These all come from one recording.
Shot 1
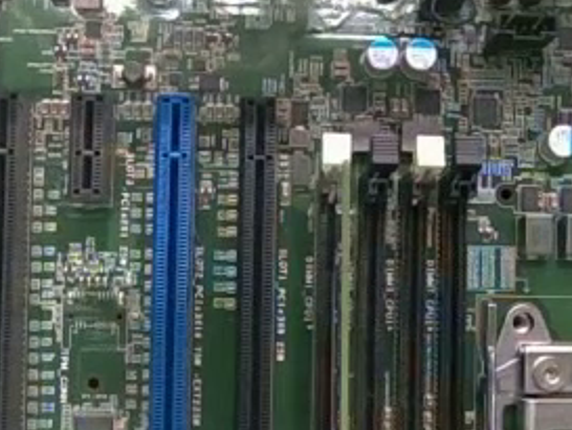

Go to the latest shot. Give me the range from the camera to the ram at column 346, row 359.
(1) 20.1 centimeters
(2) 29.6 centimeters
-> (1) 20.1 centimeters
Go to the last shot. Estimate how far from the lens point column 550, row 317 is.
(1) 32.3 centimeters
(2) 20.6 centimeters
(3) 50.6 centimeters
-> (2) 20.6 centimeters
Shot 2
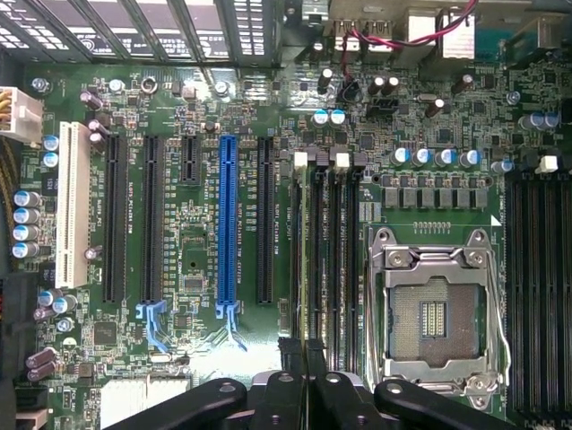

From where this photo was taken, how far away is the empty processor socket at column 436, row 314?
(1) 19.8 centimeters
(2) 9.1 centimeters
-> (1) 19.8 centimeters
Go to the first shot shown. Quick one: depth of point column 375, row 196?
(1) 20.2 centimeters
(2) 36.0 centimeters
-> (1) 20.2 centimeters
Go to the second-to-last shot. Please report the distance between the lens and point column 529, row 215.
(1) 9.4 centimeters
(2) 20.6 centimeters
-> (2) 20.6 centimeters
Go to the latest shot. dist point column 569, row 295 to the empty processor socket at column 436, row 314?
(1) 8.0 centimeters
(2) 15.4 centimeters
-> (1) 8.0 centimeters
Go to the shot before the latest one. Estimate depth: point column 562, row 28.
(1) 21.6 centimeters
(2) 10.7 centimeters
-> (1) 21.6 centimeters
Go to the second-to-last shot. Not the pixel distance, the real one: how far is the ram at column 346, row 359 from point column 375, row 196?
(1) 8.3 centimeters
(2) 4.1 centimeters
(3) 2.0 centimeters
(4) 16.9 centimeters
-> (2) 4.1 centimeters
